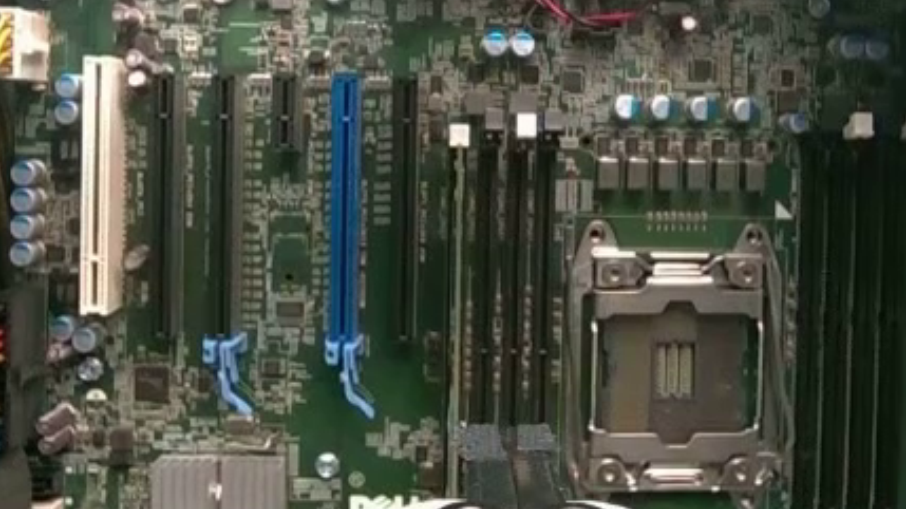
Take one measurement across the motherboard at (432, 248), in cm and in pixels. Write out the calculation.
Actual size ~ 30.3 cm
Opposite edges: (50, 286), (895, 204)
Apparent size = sqrt((895 - 50)**2 + (286 - 204)**2) = 849 px
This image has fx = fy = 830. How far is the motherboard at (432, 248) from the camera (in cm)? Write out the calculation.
Distance = focal length * actual size / apparent size = 830 * 30.3 / 849 = 29.6 cm
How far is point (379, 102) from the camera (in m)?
0.30
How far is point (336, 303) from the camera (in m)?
0.29
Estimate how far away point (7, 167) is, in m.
0.29
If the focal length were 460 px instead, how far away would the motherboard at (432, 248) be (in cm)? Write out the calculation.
Distance = focal length * actual size / apparent size = 460 * 30.3 / 849 = 16.4 cm
